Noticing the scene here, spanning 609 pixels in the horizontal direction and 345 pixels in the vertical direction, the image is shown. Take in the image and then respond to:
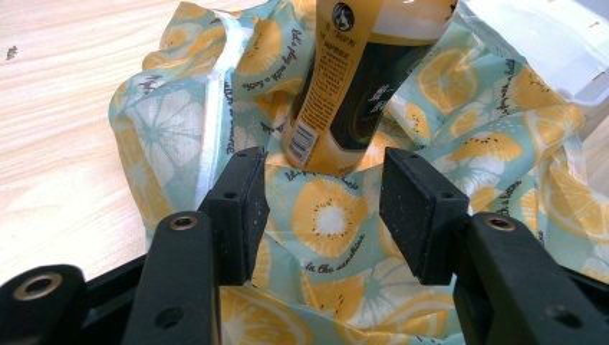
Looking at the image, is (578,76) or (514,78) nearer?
(514,78)

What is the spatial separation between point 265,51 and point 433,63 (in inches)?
5.05

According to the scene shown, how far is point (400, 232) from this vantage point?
0.097 m

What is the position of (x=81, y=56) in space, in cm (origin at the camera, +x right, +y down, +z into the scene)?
(-17.3, -9.1, 24.0)

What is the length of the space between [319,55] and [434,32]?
48mm

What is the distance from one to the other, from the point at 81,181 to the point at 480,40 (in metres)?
0.283

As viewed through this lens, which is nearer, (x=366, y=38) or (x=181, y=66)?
(x=366, y=38)

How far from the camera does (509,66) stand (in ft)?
0.673

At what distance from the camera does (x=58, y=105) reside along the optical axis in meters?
0.214

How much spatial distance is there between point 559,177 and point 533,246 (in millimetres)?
144

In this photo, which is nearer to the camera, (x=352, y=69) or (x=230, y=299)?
(x=230, y=299)

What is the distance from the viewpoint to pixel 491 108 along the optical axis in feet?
0.687

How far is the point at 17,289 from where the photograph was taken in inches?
2.20

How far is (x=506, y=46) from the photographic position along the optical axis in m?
0.217

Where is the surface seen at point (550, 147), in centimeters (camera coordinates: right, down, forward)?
(13.3, -1.4, 16.7)

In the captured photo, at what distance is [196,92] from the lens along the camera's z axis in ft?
0.387

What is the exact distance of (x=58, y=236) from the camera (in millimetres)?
170
